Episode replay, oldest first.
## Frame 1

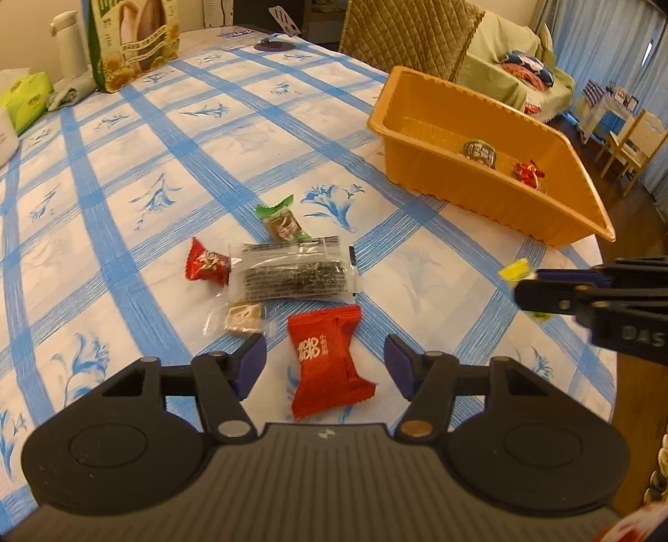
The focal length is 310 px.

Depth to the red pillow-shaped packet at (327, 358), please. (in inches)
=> Approximately 6.4 inches
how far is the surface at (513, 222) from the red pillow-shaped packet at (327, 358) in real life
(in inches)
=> Approximately 9.2 inches
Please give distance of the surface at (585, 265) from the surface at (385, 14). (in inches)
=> Approximately 35.4 inches
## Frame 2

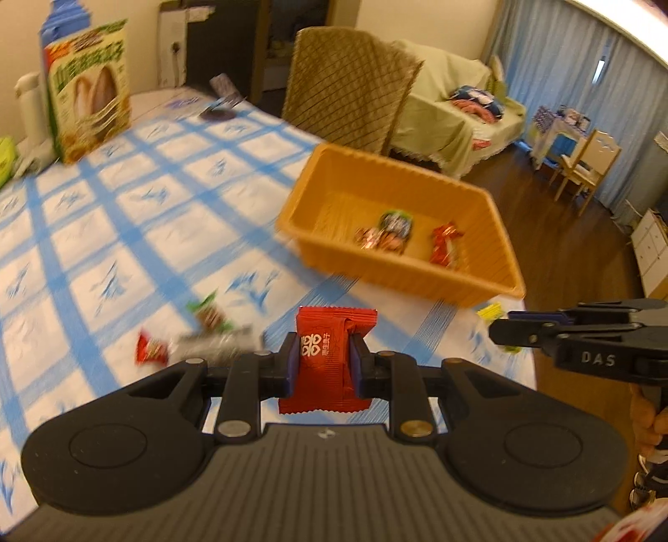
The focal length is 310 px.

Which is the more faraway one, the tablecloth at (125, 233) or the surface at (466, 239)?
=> The surface at (466, 239)
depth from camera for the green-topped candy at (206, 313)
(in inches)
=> Approximately 10.4 inches
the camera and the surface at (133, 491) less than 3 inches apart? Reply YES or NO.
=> YES
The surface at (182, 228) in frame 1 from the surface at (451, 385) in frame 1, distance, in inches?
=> Approximately 9.0 inches
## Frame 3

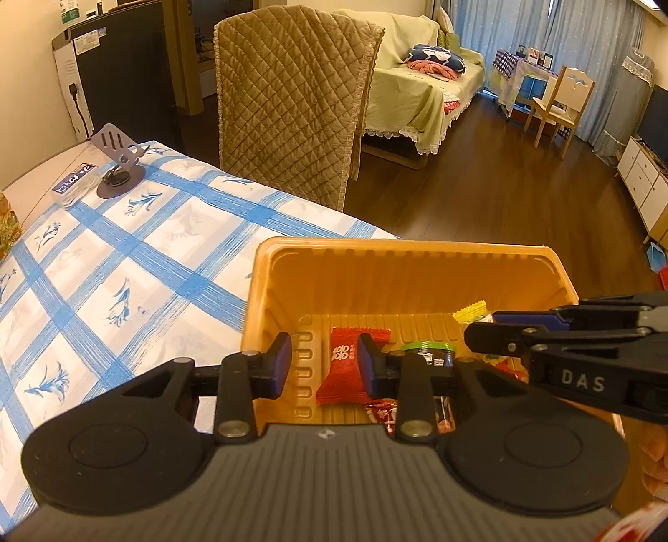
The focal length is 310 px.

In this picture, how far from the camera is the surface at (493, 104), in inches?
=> Approximately 123.3 inches
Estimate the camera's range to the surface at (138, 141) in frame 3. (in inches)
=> Approximately 30.1 inches
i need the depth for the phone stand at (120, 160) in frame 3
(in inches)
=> Approximately 14.1 inches
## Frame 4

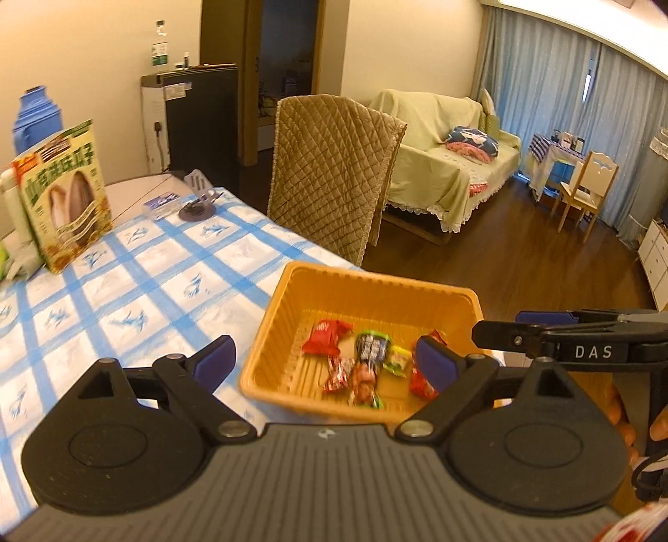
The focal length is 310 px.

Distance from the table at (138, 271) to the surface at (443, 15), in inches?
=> Approximately 134.7 inches
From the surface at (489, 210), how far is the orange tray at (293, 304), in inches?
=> Approximately 110.4 inches
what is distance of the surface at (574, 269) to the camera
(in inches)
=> Approximately 80.5 inches
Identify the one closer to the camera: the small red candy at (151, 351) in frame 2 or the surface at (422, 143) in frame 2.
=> The small red candy at (151, 351) in frame 2
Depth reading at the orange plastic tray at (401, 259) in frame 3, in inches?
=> Approximately 9.3 inches
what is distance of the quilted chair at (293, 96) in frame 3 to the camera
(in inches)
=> Approximately 26.5 inches
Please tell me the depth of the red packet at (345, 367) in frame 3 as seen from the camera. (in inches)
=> Approximately 8.3 inches
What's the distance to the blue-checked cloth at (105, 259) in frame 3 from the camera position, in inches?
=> Approximately 11.6 inches
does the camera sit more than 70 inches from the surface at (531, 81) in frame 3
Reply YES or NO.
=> YES
